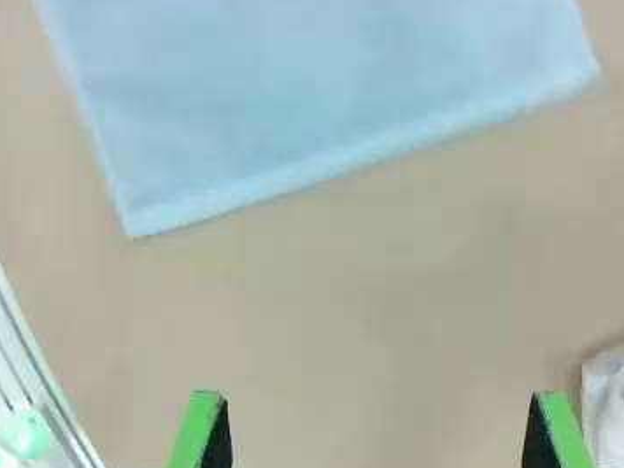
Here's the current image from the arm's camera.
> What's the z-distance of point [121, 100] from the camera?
Approx. 15.9 in.
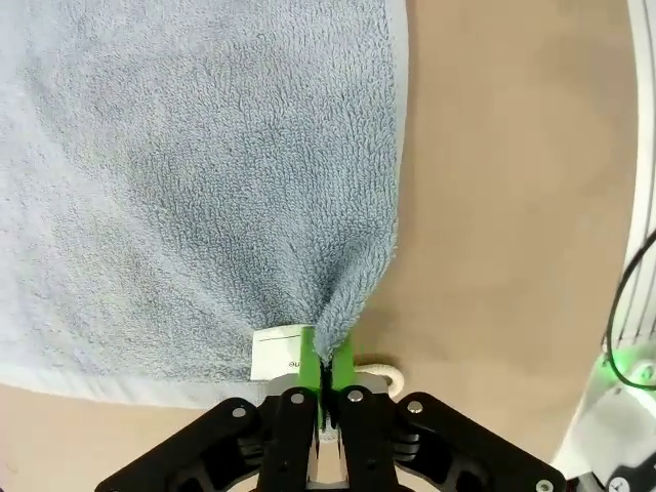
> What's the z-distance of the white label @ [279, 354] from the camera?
Approx. 6.1 in.
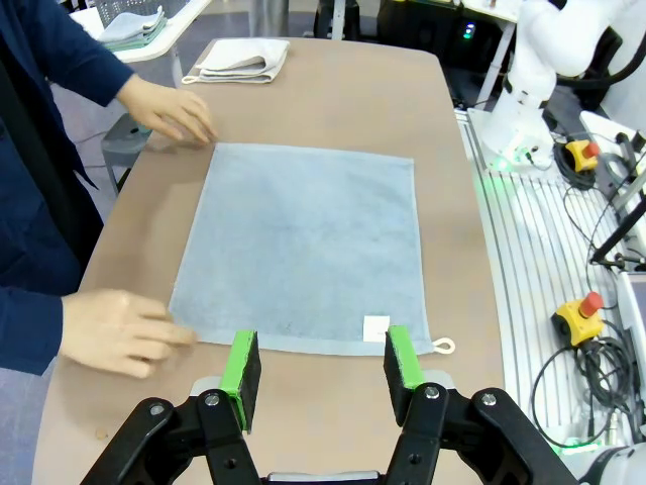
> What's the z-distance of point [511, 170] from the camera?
Approx. 31.7 in.
